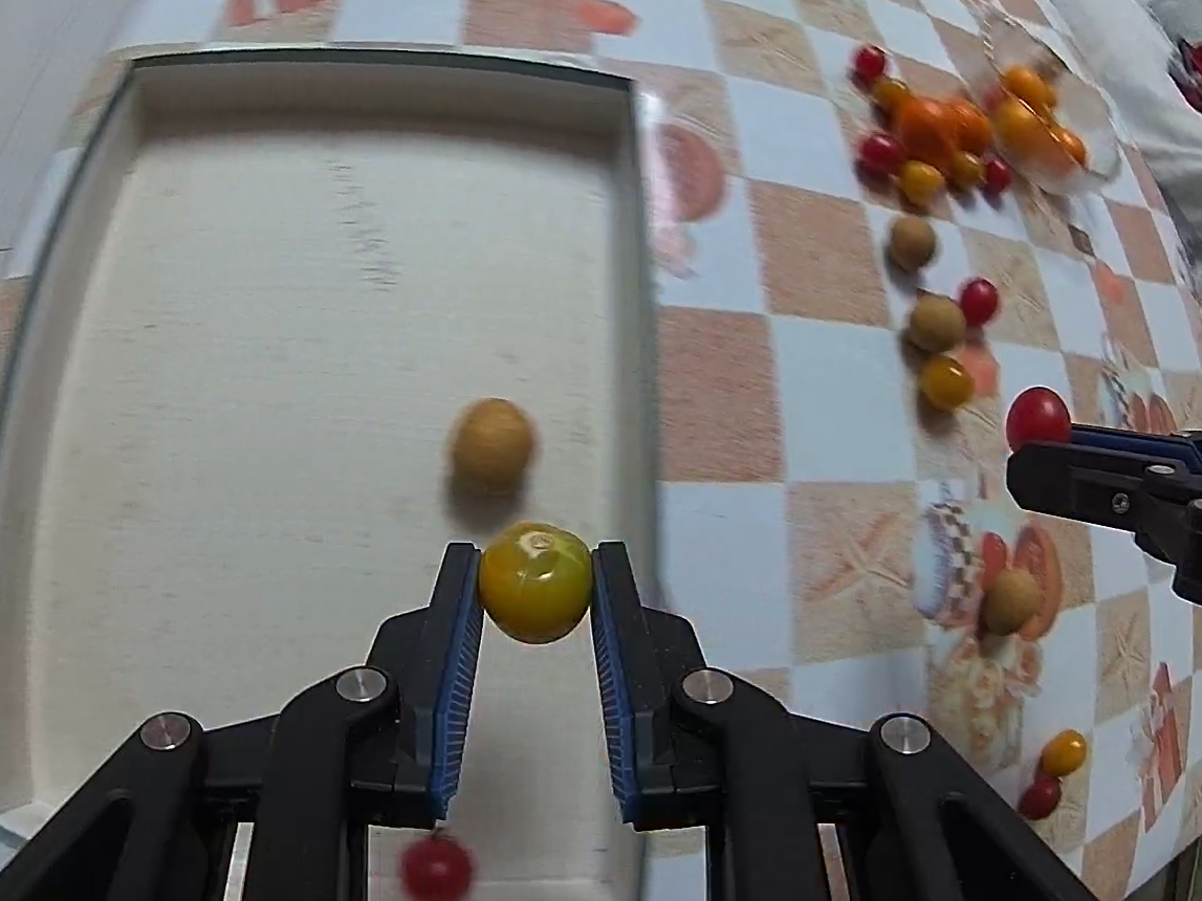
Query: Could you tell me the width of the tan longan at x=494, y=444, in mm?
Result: approximately 25 mm
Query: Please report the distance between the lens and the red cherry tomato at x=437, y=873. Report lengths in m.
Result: approximately 0.147 m
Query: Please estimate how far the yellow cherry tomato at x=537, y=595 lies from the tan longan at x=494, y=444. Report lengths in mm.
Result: approximately 81 mm
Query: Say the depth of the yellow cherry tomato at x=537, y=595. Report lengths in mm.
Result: approximately 105 mm
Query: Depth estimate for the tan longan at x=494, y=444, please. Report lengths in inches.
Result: approximately 7.2 in
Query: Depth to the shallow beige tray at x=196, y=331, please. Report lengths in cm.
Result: approximately 20.5 cm
